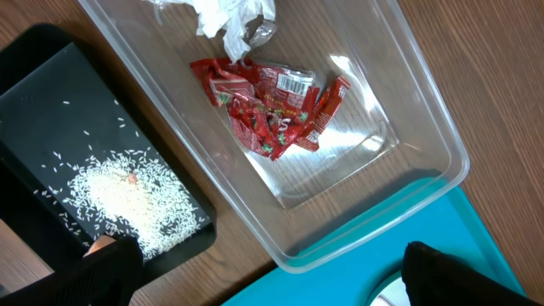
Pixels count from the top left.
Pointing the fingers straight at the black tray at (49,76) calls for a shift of 23.8 centimetres to the left and 1.8 centimetres up.
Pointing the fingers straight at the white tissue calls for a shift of 4.1 centimetres to the left and 7.6 centimetres up.
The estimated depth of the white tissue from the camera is 23.7 centimetres.
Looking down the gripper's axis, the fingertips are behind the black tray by 22.7 centimetres.
